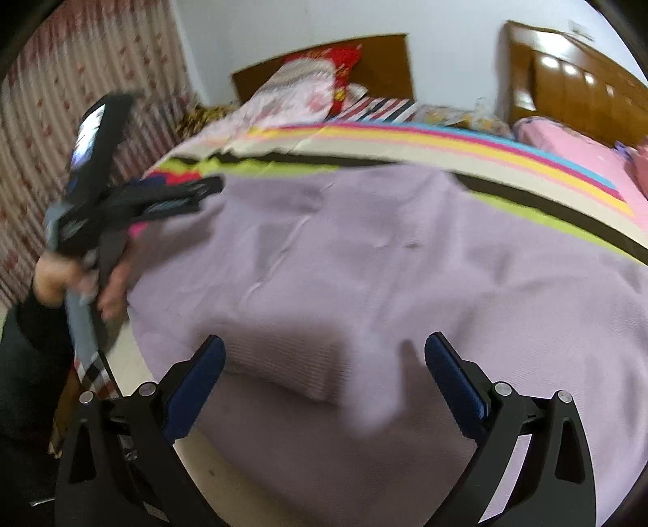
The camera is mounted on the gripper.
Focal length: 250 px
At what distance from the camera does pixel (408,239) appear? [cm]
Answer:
16.7 centimeters
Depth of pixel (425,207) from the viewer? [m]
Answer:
0.185 meters
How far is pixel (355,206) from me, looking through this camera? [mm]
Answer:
206 millimeters
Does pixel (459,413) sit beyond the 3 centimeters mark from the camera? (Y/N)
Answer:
Y
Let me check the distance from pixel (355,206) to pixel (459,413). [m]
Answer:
0.174 meters
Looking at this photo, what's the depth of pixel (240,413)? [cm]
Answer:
12.4 centimeters
